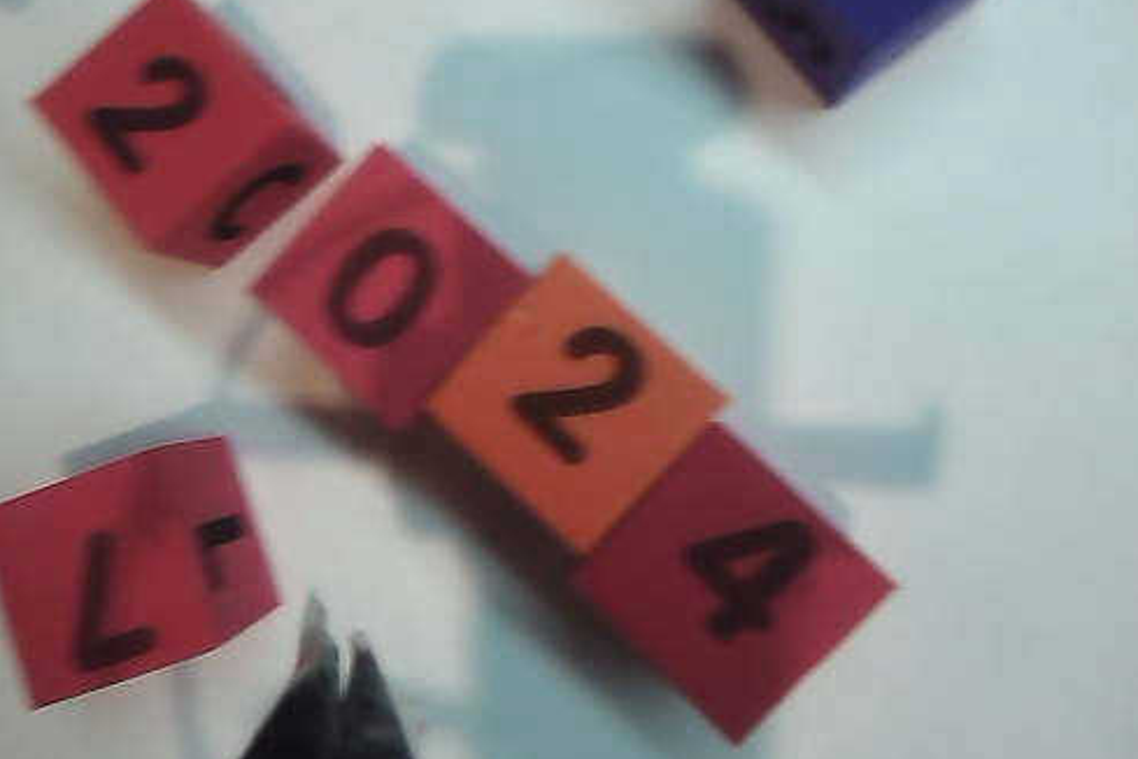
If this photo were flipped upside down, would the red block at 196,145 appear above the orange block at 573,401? No
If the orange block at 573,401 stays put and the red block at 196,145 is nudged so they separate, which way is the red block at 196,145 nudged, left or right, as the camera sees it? Left
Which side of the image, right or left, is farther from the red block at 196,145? Right
